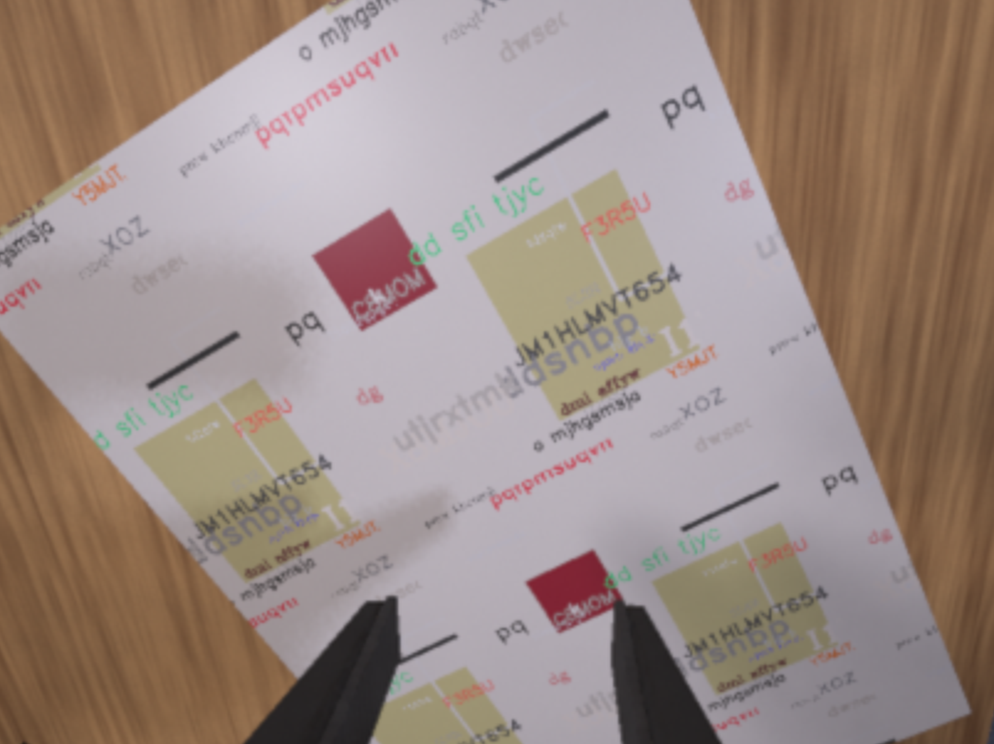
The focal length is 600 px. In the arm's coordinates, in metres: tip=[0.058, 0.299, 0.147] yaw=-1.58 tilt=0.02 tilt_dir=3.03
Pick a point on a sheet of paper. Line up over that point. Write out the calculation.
Sheet of paper: at (488, 391)
Where the gripper would land: (528, 442)
Offset right in the image ≈ -0.013 m
Offset up in the image ≈ 0.016 m
Image right, in the arm's axes = (cos(yaw), sin(yaw)) = (cos(-1.58), sin(-1.58)) = (-0.009, -1.000)
Image up, in the arm's axes = (-sin(yaw), cos(yaw)) = (1.000, -0.009)
Move = offset right · image right + offset up · image up = -0.013 · (-0.009, -1.000) + 0.016 · (1.000, -0.009) = (0.016, 0.013) m
Target = tip + move = (0.058, 0.299) + (0.016, 0.013) = (0.074, 0.312) m
Length of the move = √(0.016² + 0.013²) = 0.021 m
Already lined up (within 0.02 m)? 0.021 ≥ 0.02, so no
